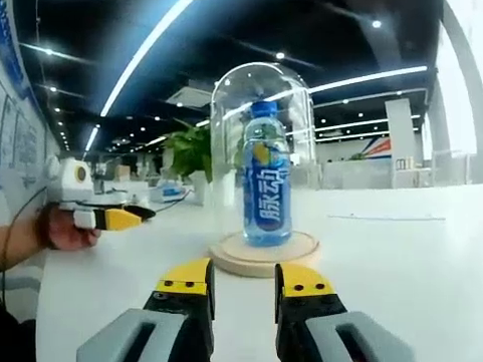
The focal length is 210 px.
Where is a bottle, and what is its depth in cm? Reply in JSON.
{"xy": [267, 158], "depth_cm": 27.8}
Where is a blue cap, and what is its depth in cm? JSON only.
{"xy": [262, 108], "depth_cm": 29.3}
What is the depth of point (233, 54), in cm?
315.0
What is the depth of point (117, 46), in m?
2.455
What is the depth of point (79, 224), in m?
0.199
